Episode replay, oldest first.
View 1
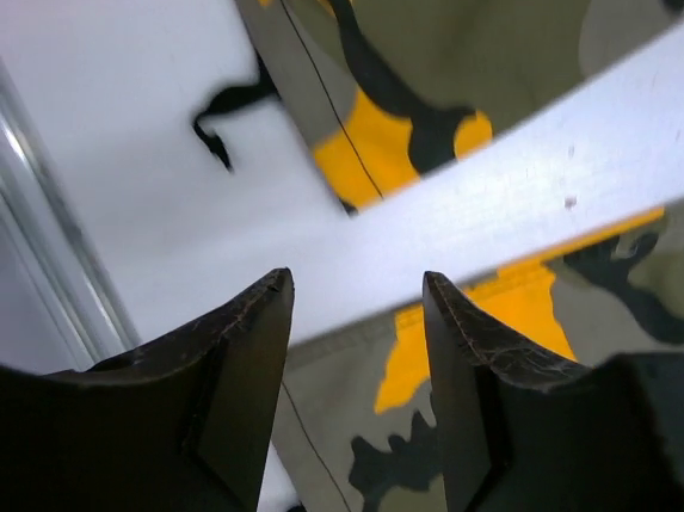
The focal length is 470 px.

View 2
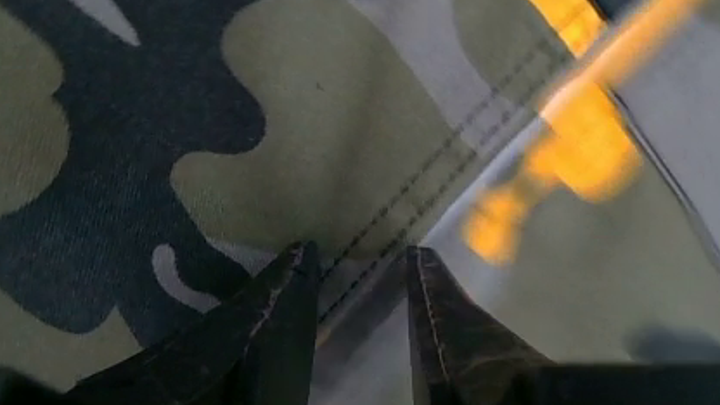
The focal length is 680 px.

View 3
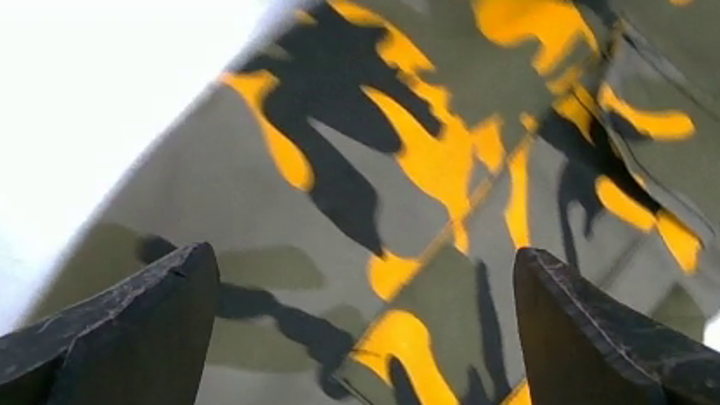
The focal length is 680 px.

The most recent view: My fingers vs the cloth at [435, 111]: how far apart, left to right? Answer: Right 2.5 cm.
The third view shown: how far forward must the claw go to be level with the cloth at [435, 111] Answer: Approximately 12.5 cm.
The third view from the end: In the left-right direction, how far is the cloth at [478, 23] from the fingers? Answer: Right 5.6 cm.
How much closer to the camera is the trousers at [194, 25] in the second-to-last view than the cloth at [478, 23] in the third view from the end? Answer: 10.2 cm.
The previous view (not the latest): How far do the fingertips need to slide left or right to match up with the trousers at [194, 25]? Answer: Left 3.0 cm.
